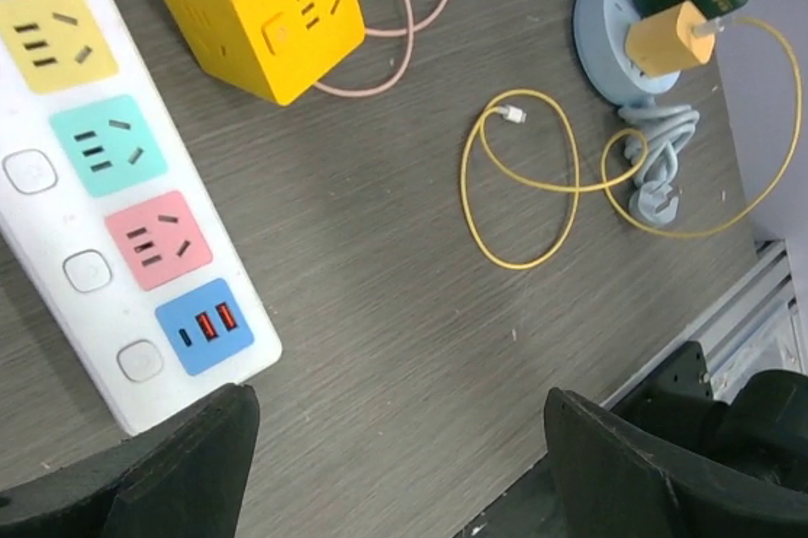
If a sideways scanning beam hits the socket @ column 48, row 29 after the yellow plug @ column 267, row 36, is it travelling toward the right or left?
=> left
In a photo editor, should I drag the socket left or right to bring it horizontally closer to the yellow plug?
=> right
